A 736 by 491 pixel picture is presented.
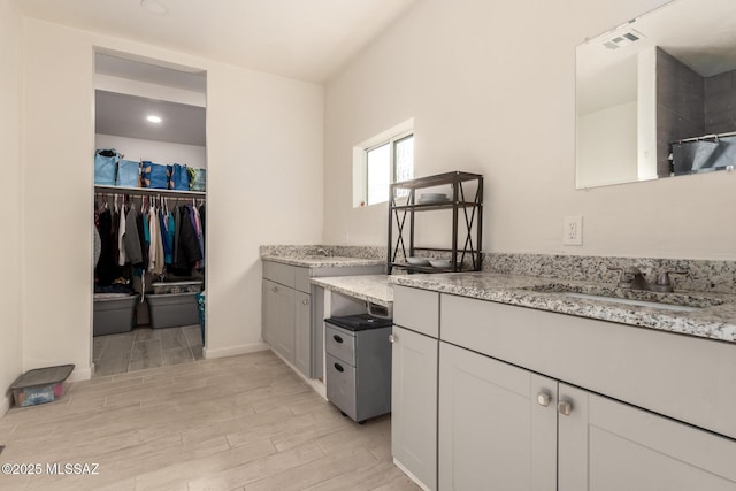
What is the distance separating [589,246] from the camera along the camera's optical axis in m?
1.43

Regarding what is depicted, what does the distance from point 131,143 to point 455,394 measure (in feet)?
17.4

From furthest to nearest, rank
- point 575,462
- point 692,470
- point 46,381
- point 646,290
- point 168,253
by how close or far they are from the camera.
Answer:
point 168,253
point 46,381
point 646,290
point 575,462
point 692,470

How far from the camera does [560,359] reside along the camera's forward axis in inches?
37.1

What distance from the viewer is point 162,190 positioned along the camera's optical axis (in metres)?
4.34

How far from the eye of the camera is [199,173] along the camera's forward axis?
4.69m

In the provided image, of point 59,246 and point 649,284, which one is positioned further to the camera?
point 59,246

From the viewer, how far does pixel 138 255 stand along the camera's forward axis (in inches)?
157

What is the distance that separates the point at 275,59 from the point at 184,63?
0.78 m

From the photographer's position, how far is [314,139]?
3693mm

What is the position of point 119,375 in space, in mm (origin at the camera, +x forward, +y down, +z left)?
(2764, 1008, 1932)

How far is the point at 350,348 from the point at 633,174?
4.92 feet

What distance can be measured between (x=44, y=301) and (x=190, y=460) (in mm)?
1898

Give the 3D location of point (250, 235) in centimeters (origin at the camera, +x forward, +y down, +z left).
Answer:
(337, -10, 111)

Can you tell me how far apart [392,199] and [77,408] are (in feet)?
7.81

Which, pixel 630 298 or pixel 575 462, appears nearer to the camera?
pixel 575 462

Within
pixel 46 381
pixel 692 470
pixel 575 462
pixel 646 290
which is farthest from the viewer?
pixel 46 381

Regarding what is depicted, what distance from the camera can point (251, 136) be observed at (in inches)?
133

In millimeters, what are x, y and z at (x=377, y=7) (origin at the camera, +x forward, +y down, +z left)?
(2424, -1620, -67)

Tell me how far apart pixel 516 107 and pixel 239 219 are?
8.30 ft

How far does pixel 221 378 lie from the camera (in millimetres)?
2701

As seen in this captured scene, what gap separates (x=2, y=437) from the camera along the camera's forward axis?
189cm

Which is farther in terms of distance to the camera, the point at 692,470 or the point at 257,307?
the point at 257,307
